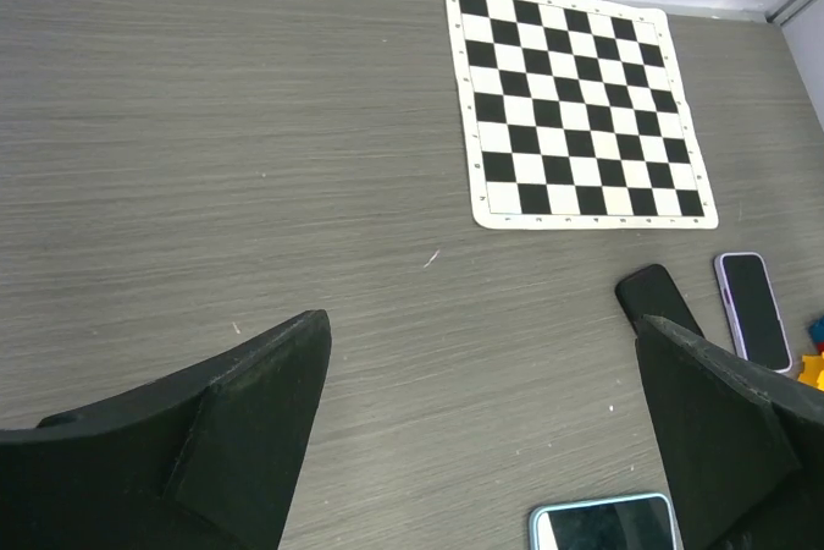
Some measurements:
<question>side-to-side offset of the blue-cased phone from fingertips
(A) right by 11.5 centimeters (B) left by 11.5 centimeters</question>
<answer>A</answer>
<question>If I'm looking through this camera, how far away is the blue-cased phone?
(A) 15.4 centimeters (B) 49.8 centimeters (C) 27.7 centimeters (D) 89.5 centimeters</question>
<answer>B</answer>
